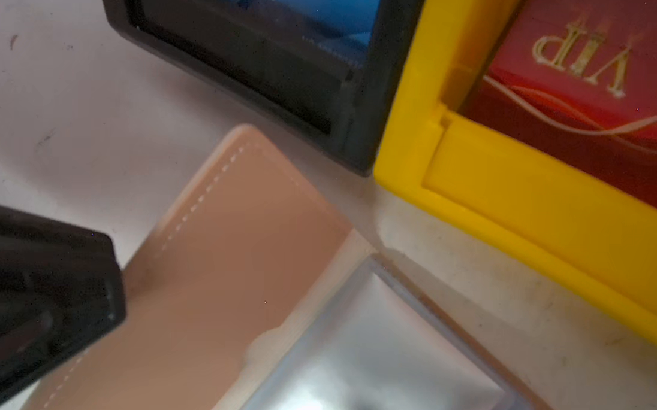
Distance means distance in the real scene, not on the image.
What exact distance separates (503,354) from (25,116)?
0.803 feet

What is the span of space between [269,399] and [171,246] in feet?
0.24

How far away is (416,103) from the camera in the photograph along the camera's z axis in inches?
4.30

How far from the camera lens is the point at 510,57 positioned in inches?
5.57

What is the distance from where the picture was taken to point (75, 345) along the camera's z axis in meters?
0.08

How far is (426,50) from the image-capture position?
102 millimetres

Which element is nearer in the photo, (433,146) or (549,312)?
(433,146)

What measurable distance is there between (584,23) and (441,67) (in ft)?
0.21

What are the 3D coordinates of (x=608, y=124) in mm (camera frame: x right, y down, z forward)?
(84, -21, 133)

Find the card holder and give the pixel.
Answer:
[243, 281]

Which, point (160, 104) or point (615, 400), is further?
point (160, 104)

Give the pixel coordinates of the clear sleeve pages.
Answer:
[368, 379]

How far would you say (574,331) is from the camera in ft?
0.45

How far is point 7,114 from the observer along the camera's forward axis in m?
0.21

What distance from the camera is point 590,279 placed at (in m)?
0.11

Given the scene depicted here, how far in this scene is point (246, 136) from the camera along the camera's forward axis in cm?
9.5

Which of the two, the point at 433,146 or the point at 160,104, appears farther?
the point at 160,104

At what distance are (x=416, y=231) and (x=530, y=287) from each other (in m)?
0.04

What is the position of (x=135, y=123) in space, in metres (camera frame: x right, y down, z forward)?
(-0.091, -0.035, 0.189)
